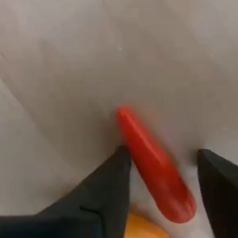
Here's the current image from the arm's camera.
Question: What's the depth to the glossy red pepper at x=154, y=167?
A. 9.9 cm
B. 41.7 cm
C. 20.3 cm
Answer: A. 9.9 cm

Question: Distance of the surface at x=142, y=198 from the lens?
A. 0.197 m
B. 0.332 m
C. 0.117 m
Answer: C. 0.117 m

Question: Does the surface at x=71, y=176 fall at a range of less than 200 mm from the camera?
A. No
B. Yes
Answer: B. Yes

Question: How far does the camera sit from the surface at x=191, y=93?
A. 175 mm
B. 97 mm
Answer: B. 97 mm

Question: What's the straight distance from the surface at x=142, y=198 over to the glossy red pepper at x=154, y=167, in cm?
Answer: 2.5 cm

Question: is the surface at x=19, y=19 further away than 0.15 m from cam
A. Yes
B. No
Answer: B. No

